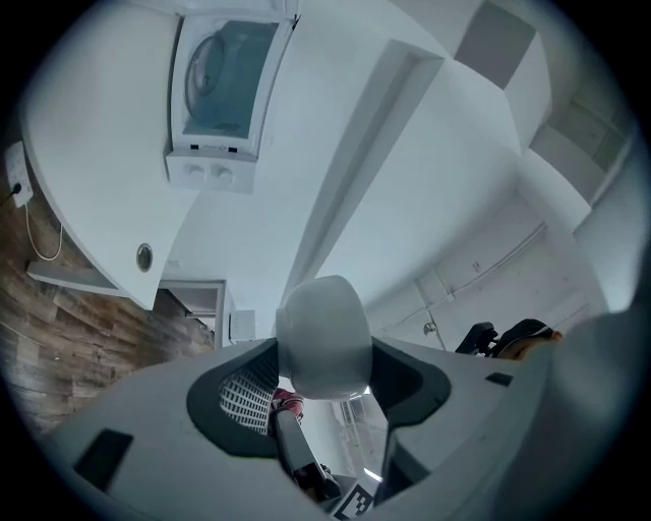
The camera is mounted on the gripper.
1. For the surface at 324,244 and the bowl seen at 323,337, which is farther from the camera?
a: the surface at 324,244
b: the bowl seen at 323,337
a
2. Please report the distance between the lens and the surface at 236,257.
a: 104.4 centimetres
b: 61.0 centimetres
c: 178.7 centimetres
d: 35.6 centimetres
a
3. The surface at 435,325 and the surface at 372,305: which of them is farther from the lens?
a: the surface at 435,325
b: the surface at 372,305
b
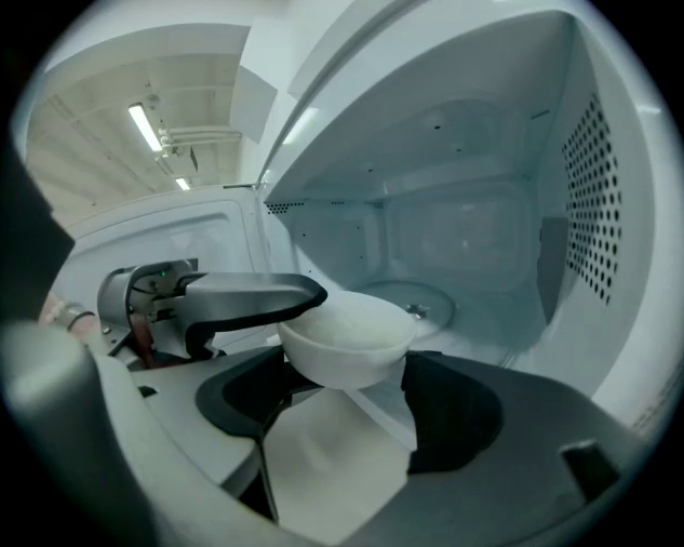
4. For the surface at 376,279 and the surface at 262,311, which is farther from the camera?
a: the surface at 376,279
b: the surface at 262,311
a
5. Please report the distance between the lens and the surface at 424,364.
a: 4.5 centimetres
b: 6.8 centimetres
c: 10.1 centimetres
b
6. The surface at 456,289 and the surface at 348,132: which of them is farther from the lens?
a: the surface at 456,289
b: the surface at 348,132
a
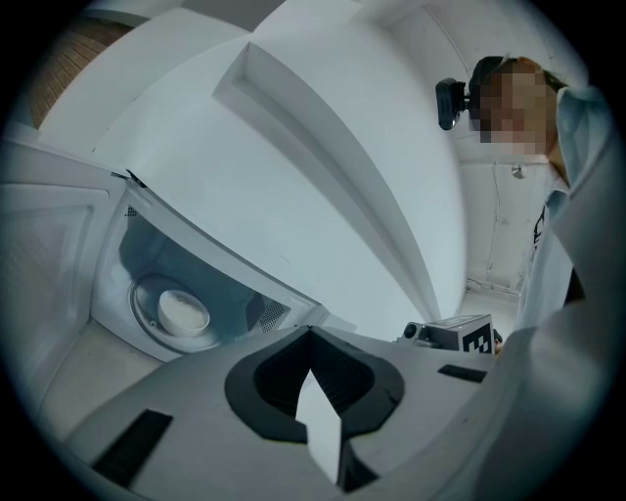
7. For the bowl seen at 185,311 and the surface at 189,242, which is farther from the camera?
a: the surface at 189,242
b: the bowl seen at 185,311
b
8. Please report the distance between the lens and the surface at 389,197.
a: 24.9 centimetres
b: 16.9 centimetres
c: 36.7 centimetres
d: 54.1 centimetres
d
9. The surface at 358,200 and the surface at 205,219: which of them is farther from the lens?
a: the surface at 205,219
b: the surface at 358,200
b
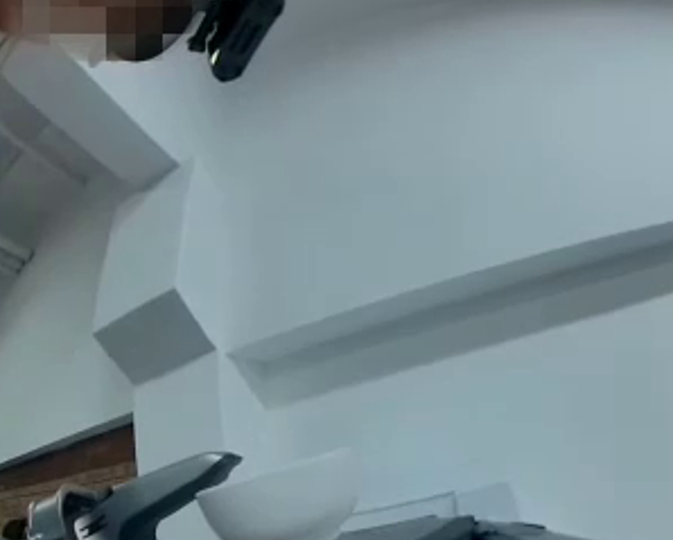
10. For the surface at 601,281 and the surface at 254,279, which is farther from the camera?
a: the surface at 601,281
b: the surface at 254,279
b
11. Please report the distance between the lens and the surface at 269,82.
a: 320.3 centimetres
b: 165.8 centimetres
b
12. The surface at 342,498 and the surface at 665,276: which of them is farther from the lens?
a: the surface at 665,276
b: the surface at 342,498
a
